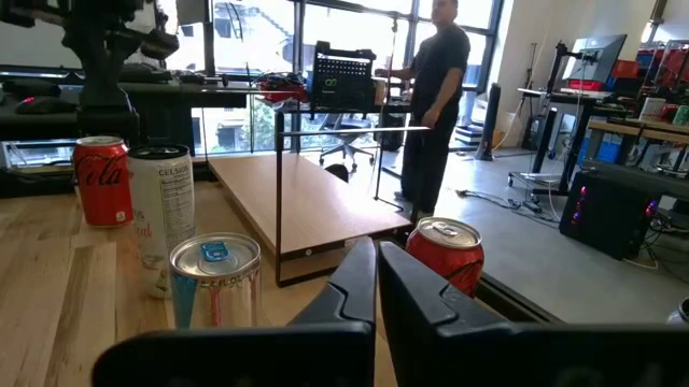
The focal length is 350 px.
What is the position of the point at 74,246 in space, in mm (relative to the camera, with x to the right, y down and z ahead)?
(-357, 68, 447)

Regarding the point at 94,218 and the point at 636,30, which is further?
the point at 636,30

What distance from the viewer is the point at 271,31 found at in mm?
3223

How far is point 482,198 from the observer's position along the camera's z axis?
129.83 inches

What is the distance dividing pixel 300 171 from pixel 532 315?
0.46 metres

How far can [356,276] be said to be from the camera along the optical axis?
7.7cm

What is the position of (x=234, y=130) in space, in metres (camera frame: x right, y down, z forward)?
(-1.172, -0.644, 3.513)

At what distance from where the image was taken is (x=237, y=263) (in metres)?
0.21

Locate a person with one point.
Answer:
(437, 97)

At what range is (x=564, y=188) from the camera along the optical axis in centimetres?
320.7

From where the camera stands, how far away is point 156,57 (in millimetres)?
519

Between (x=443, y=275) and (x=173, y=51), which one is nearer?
(x=443, y=275)

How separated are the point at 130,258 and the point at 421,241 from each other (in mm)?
366

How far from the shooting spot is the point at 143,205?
0.33 metres

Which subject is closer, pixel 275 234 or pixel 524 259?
pixel 275 234

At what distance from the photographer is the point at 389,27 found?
3558 mm

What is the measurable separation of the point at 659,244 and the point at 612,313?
4.311 ft

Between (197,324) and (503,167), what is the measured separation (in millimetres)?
4706
